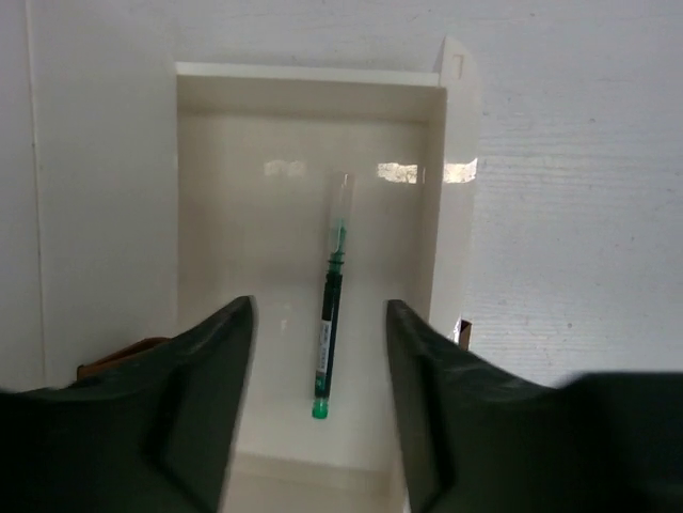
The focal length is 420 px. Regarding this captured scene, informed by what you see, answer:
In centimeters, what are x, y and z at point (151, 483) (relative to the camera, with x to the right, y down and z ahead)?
(-3.2, 4.0, 7.4)

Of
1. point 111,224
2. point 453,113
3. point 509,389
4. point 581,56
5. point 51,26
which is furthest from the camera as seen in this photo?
point 581,56

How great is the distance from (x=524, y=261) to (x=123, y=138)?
213 mm

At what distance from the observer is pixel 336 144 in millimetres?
246

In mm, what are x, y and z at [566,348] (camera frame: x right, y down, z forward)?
(138, 52, 246)

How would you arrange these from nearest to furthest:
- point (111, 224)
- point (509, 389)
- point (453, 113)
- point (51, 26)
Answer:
point (509, 389)
point (51, 26)
point (111, 224)
point (453, 113)

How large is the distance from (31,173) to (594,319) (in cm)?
27.3

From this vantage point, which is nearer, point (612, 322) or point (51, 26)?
point (51, 26)

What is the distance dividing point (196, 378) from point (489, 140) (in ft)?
0.68

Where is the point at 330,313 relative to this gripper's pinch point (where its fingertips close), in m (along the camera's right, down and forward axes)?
(0.003, 0.015, 0.099)

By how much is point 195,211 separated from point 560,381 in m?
0.24

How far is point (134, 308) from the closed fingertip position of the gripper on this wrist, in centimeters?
6.9

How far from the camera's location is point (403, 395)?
117mm

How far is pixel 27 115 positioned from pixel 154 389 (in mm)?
85

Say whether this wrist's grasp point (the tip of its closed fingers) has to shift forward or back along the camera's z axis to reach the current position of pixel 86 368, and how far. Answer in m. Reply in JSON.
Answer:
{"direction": "back", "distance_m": 0.020}

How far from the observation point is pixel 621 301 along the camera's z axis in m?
0.24

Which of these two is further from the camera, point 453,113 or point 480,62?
point 480,62

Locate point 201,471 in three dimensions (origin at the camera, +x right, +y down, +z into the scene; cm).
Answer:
(-3.1, 5.0, 9.8)

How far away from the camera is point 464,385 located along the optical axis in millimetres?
72

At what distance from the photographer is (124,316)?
0.491 feet

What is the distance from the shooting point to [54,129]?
0.12 m

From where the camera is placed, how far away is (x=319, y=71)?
0.17 meters

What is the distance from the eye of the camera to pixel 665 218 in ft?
0.75

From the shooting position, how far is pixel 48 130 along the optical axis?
11.5 centimetres

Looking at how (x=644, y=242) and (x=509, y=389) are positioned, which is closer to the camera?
(x=509, y=389)

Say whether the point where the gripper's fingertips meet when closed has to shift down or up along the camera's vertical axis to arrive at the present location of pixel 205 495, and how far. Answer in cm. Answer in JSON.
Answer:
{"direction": "down", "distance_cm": 4.0}

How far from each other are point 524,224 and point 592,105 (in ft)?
0.24
